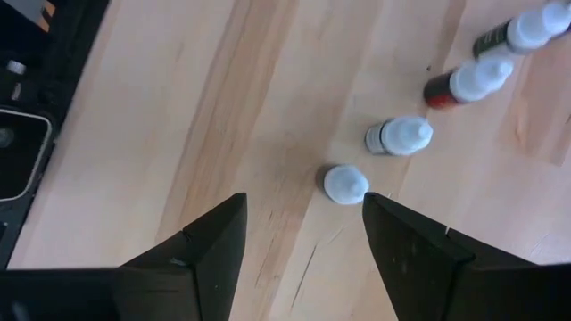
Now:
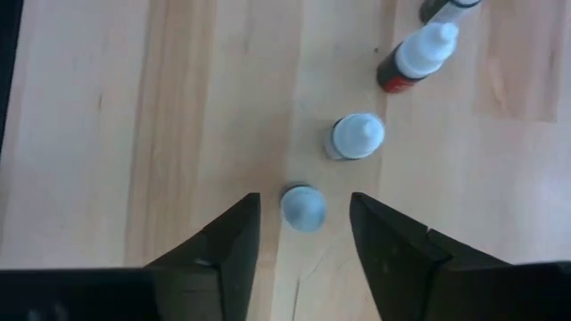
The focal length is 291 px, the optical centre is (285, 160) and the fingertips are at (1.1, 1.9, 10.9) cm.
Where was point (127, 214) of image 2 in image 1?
[181, 156]
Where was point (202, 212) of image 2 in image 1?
[247, 169]
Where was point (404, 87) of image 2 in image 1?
[447, 106]
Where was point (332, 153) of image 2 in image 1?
[373, 147]
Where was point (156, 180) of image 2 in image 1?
[214, 132]
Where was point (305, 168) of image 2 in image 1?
[345, 153]
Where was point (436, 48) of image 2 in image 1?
[490, 80]
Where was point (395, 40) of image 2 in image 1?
[447, 63]
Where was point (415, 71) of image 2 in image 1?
[463, 96]
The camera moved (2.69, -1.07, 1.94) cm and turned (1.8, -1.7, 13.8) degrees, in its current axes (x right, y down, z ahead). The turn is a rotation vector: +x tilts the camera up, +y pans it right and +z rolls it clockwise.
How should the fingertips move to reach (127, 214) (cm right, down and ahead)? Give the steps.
Match in image 1: (181, 156)
Lens distortion: small
Corrected for the turn = (181, 156) rotated by (-1.8, 1.7, -13.8) degrees = (194, 189)
Shift in x = 194 - 127 = 67 px
Pixels from centre = 194 - 285 = -91 px
Depth = (focal length × move right - pixels from centre × move ahead) / shift = (291 × 2.69 - (-91) × 1.94) / 67 = (782.79 - (-176.54)) / 67 = 959.33 / 67 = 14.3 cm
Right of the camera = (x - centre x) × depth / focal length = (127 - 285) × 14.3 / 291 = -7.8 cm
Down from the camera = (y - centre y) × depth / focal length = (214 - 160) × 14.3 / 291 = 2.7 cm
Offset = (right, down, depth) - fingertips = (-7.8, 2.7, 14.3) - (1.1, 1.9, 10.9) = (-8.9, 0.8, 3.4) cm
Between the fingers? no
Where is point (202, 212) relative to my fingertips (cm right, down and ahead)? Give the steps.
Match in image 1: (247, 169)
Lens distortion: small
Corrected for the turn = (247, 169) rotated by (-1.8, 1.7, -13.8) degrees = (260, 186)
Shift in x = 260 - 202 = 58 px
Pixels from centre = 260 - 285 = -25 px
Depth = (focal length × move right - pixels from centre × move ahead) / shift = (291 × 2.69 - (-25) × 1.94) / 58 = (782.79 - (-48.5)) / 58 = 831.29 / 58 = 14.3 cm
Right of the camera = (x - centre x) × depth / focal length = (202 - 285) × 14.3 / 291 = -4.1 cm
Down from the camera = (y - centre y) × depth / focal length = (212 - 160) × 14.3 / 291 = 2.6 cm
Offset = (right, down, depth) - fingertips = (-4.1, 2.6, 14.3) - (1.1, 1.9, 10.9) = (-5.2, 0.7, 3.4) cm
Between the fingers? no
